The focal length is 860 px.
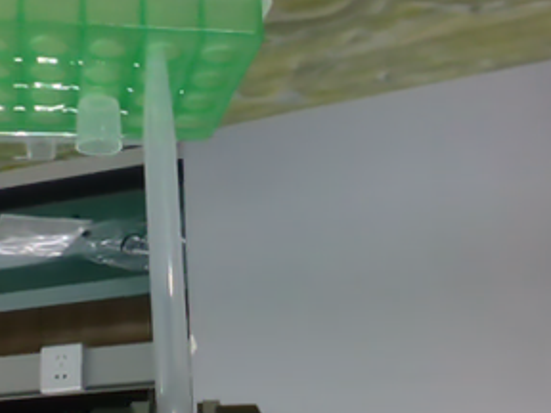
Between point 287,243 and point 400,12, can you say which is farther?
point 287,243

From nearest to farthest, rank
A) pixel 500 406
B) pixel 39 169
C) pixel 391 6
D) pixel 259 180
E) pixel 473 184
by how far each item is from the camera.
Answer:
pixel 391 6 < pixel 500 406 < pixel 473 184 < pixel 259 180 < pixel 39 169

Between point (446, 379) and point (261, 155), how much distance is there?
255mm

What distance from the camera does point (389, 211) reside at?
76.4cm

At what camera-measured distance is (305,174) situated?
792 mm

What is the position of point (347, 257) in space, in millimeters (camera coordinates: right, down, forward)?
(62, 44, 764)

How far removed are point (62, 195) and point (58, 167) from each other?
4.0 centimetres

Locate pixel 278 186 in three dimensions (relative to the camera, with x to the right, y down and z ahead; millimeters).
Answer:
(3, -18, 796)

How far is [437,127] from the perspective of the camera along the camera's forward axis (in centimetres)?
77.1

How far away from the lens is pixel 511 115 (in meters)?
0.756

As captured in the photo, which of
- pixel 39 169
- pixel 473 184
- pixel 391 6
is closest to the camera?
pixel 391 6

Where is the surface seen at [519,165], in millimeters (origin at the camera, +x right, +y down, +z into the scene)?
(202, -35, 746)

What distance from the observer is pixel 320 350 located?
29.52 inches

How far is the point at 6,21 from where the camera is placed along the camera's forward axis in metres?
0.227

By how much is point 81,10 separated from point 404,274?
1.809ft

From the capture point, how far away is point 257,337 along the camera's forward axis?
2.516 feet

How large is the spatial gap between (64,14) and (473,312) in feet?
1.834

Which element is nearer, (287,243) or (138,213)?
(287,243)

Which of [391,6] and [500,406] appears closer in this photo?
[391,6]

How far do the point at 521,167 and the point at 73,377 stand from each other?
1198 mm

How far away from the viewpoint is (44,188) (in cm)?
114.3

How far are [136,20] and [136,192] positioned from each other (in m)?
0.891

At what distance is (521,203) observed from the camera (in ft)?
2.420
